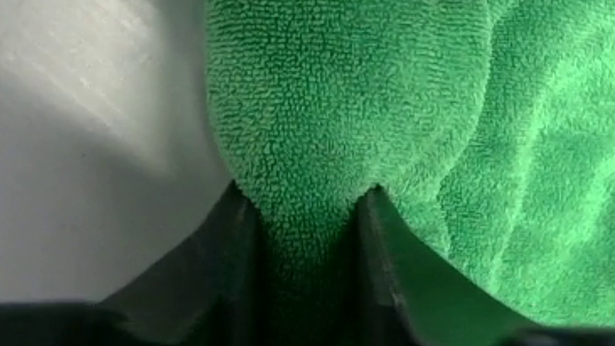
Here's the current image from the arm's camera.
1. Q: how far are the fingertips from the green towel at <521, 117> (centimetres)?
5.9 centimeters
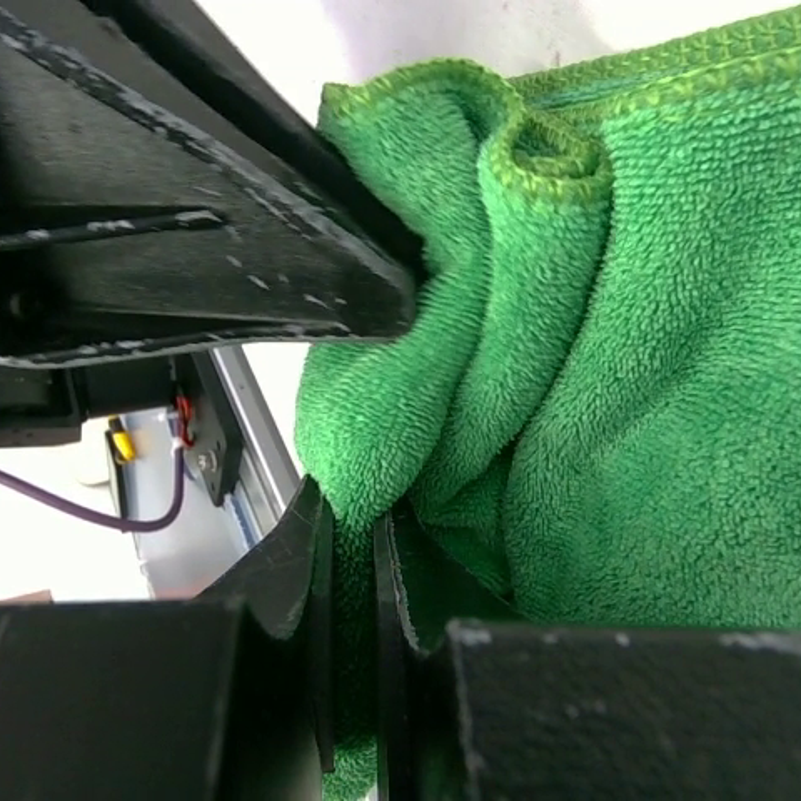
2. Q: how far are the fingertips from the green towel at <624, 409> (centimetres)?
6.4 centimeters
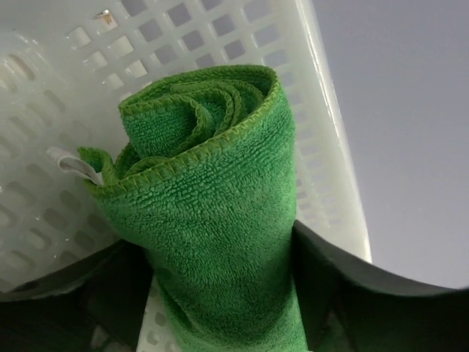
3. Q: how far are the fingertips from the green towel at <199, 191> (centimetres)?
7.4 centimeters
